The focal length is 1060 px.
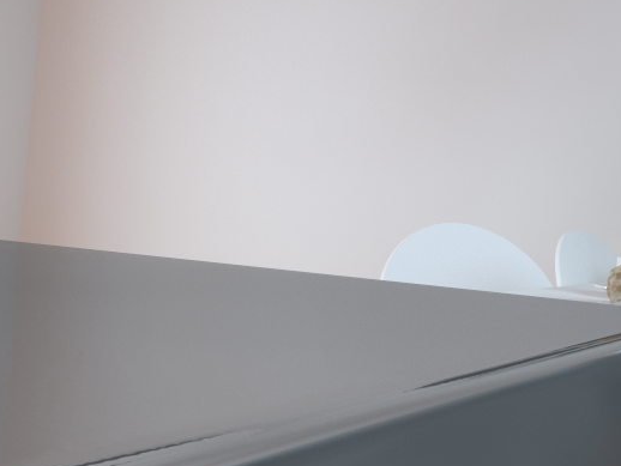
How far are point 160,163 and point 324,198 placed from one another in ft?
2.07

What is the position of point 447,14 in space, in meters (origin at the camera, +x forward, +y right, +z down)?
(2.90, 0.38, -0.61)

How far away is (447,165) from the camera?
2.89 m

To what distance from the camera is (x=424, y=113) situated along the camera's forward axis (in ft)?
9.63

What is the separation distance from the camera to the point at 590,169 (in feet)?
8.79

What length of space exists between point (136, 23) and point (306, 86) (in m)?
0.72

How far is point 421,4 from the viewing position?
2.94 m

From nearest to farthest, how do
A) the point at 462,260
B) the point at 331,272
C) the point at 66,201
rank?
the point at 462,260
the point at 331,272
the point at 66,201

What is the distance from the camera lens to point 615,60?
264cm

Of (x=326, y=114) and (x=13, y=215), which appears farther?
(x=13, y=215)

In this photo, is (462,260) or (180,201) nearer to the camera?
(462,260)

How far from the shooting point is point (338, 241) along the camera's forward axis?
121 inches

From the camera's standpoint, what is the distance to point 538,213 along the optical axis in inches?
108

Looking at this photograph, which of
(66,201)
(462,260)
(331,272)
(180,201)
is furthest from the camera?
(66,201)

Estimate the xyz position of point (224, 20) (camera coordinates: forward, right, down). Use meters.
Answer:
(3.31, -0.27, -0.66)

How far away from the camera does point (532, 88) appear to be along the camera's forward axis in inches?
109

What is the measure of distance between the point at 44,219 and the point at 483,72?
5.47 feet

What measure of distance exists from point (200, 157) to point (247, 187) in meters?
0.21

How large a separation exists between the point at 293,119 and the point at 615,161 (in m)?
0.99

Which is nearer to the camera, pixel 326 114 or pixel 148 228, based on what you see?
pixel 326 114

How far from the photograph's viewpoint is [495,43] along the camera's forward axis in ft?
9.26

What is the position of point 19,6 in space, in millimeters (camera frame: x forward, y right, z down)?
(3666, -995, -778)

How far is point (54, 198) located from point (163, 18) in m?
0.73
